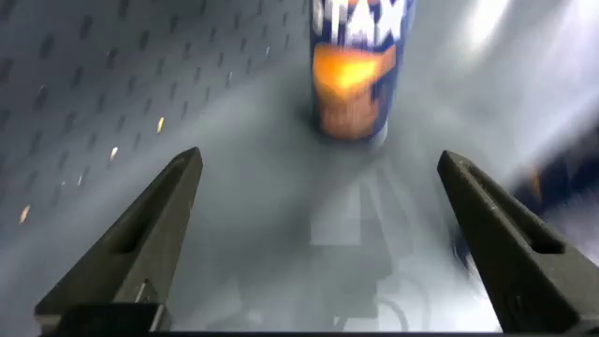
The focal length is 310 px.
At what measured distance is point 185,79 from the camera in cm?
27.3

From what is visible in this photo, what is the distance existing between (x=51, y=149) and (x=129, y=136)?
5.6cm

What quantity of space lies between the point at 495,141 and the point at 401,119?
74mm

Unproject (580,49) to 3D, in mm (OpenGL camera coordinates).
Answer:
(258, 118, -281)

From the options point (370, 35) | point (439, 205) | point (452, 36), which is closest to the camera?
point (370, 35)

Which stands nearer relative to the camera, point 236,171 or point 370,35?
point 370,35

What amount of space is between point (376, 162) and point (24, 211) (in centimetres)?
29.0

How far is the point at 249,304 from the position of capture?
20.2 centimetres

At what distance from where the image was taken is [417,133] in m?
0.25

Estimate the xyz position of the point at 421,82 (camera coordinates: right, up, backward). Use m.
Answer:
(0.111, 0.087, -0.281)

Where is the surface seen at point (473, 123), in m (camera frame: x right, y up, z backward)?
(0.143, 0.044, -0.253)

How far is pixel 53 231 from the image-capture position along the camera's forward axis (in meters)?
0.25

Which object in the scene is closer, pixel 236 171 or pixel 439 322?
pixel 439 322

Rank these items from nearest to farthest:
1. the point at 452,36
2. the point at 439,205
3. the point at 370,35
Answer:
1. the point at 370,35
2. the point at 439,205
3. the point at 452,36

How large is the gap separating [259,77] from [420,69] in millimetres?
158

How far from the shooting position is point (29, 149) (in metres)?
0.22

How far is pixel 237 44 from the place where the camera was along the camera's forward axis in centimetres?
28.7

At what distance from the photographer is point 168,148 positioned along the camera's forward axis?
277 millimetres

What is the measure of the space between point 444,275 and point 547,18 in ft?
0.97

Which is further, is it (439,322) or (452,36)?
(452,36)

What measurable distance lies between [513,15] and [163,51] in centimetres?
34.7

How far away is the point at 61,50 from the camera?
201 mm

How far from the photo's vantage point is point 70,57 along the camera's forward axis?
8.16 inches
